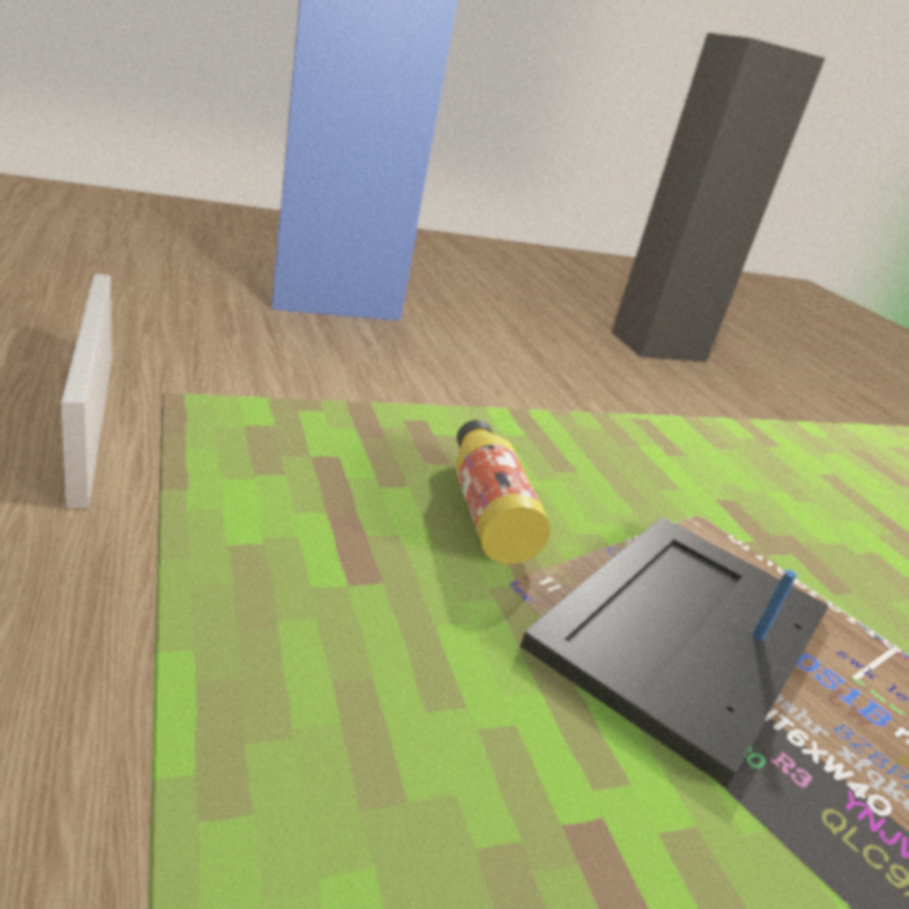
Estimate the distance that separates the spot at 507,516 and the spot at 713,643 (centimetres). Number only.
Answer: 14.9
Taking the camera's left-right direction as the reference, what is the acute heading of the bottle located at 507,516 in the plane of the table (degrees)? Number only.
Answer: 79
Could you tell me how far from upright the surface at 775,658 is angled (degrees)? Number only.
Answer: 90
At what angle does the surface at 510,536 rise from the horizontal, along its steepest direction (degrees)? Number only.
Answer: 90
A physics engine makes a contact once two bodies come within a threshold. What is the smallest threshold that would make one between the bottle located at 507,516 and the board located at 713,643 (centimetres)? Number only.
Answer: 3.6
